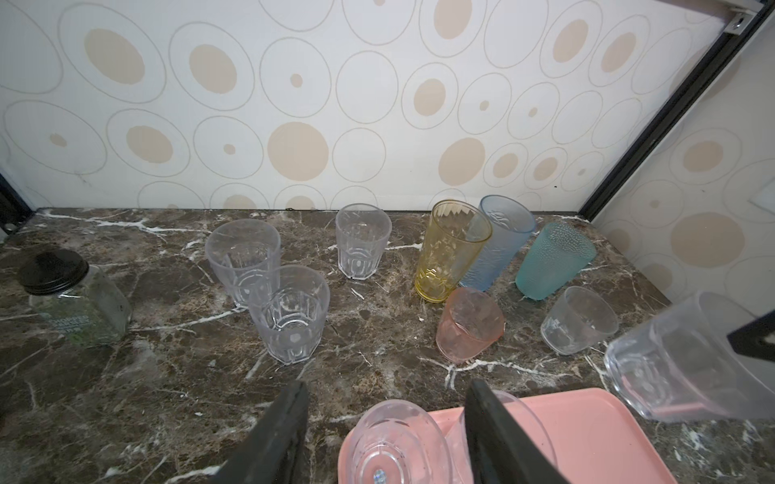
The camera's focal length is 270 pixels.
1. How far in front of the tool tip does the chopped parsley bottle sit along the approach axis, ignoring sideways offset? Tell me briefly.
0.154 meters in the pointing direction.
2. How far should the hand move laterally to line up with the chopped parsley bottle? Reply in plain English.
0.295 meters left to line up with the chopped parsley bottle.
